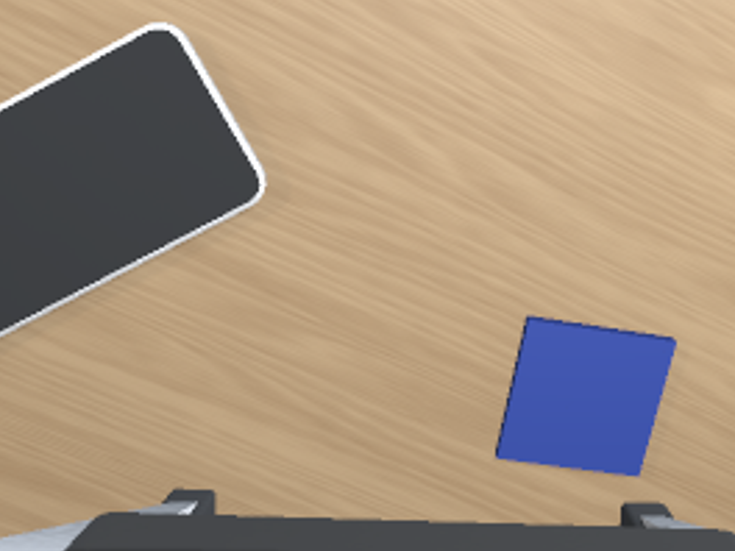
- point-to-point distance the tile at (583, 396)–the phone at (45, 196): 0.230 m
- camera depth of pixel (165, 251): 0.389 m
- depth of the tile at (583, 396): 0.405 m
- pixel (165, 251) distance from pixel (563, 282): 0.162 m
